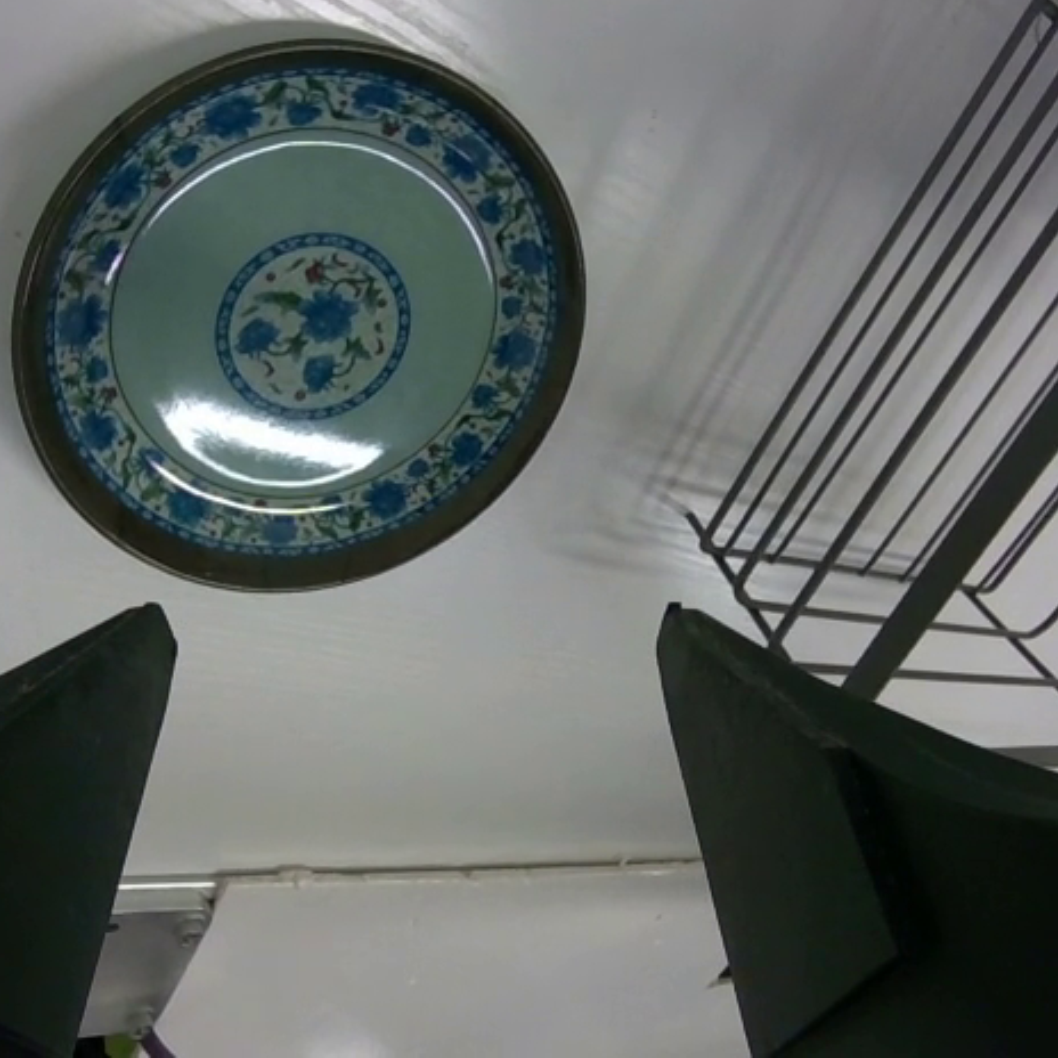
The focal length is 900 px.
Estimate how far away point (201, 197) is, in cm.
21.1
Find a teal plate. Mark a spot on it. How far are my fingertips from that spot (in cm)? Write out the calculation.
Where the fingertips would meet: at (410, 623), depth ≈ 14.9 cm
Teal plate: at (297, 329), depth ≈ 24.0 cm
Forward = object depth - fingertip depth = 24.0 - 14.9 = 9.1 cm
Right of the fingertips ≈ -3.4 cm
Down from the fingertips ≈ -6.7 cm
Total distance = √(forward² + right² + down²) = √(9.1² + (-3.4)² + (-6.7)²) = 11.8 cm
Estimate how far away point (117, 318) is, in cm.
21.8
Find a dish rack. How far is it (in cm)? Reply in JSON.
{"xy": [972, 429], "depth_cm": 38.6}
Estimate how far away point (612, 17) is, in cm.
23.0
